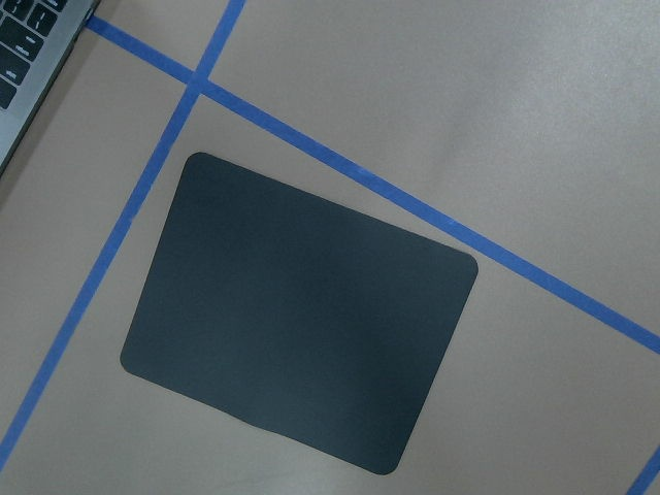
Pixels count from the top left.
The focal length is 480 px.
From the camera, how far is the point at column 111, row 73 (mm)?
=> 322 millimetres
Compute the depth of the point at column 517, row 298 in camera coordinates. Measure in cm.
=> 31.4 centimetres
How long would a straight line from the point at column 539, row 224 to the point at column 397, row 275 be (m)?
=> 0.098 metres
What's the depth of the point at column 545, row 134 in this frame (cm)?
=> 30.4 centimetres
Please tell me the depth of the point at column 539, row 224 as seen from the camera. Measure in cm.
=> 30.9 centimetres
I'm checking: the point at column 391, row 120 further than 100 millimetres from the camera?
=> Yep
